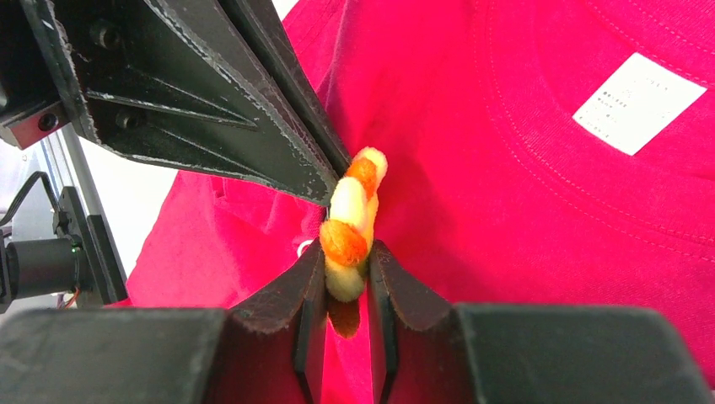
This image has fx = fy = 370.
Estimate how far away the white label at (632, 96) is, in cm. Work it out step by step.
True size ≈ 2.5 cm
Opposite edges: (611, 75), (663, 127)
Size in pixels = √((663 - 611)² + (127 - 75)²) = 74 px
Depth = focal length · true size / size in pixels = 370 · 2.5 / 74 = 12.5 cm
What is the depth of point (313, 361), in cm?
8.1
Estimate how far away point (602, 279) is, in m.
0.131
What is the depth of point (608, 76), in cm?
13.1
